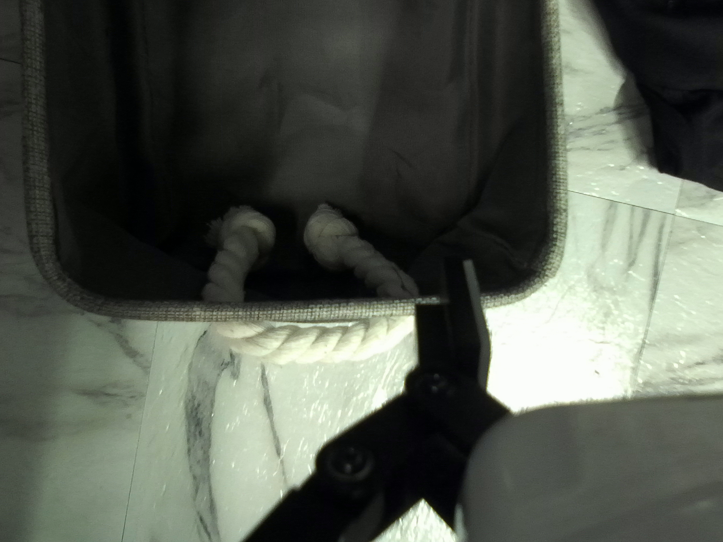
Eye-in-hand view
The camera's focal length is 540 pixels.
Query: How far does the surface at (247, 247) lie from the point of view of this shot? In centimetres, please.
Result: 26.7 centimetres.
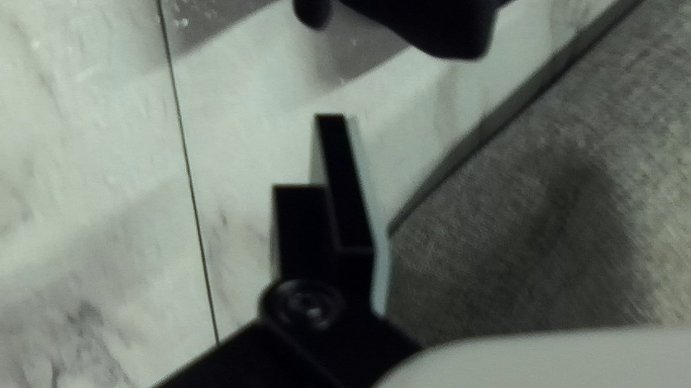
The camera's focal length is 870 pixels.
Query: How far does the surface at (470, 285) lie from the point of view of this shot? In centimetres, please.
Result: 36.5 centimetres.
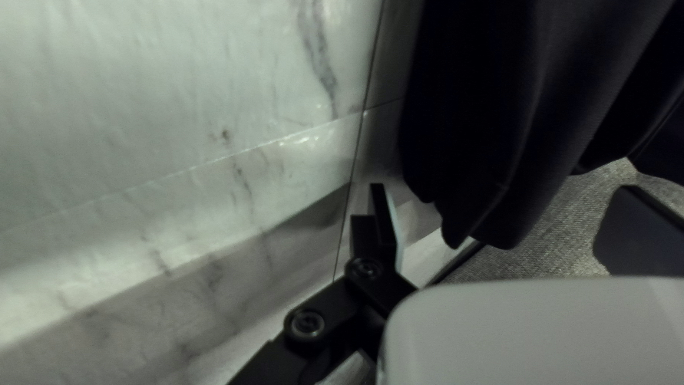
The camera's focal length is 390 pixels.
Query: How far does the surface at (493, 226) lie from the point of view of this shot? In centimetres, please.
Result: 18.8 centimetres.
